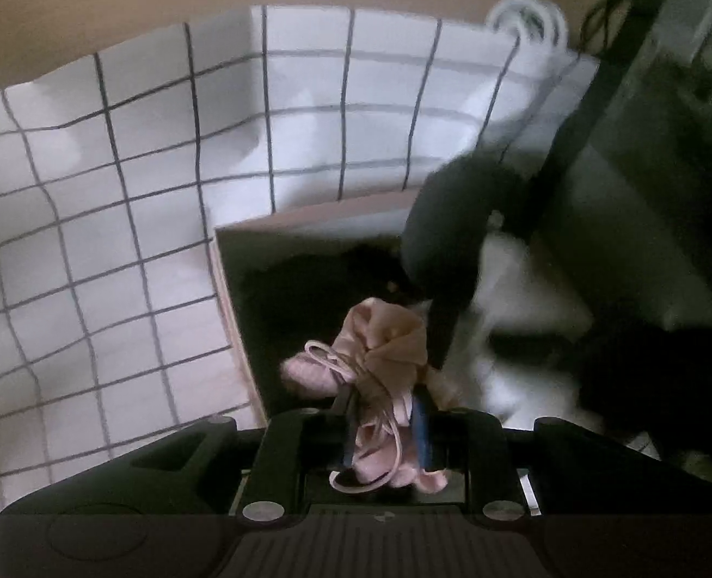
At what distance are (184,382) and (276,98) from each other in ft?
0.58

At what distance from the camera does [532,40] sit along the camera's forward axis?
0.629 feet

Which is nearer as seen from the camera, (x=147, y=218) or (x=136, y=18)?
(x=136, y=18)

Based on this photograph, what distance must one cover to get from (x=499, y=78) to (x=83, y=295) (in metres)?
0.28

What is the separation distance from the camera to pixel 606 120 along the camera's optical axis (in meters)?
0.23

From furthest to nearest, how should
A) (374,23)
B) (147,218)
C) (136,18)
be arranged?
(147,218) → (374,23) → (136,18)

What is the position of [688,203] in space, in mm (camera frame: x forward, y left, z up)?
(196, -215, 58)

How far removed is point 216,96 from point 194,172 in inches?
1.92

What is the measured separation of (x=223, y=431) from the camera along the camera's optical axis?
0.09 metres

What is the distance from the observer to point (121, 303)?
220 millimetres

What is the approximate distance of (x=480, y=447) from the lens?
80 mm

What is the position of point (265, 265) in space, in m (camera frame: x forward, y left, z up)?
(0.252, 0.057, 0.015)

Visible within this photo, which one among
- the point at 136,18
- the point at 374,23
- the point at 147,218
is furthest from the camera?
the point at 147,218

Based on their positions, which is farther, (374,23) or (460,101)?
(460,101)

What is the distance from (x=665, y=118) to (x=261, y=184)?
0.882ft

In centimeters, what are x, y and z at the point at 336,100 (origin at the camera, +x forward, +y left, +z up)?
(22.0, 1.3, 11.0)

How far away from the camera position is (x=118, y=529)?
49 mm

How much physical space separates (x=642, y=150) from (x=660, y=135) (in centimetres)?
1.8

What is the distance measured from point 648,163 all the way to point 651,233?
1.94 inches

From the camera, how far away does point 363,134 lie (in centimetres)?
24.1

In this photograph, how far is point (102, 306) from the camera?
21.3 centimetres

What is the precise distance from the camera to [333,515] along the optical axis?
0.06 metres

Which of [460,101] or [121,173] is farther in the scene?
[460,101]
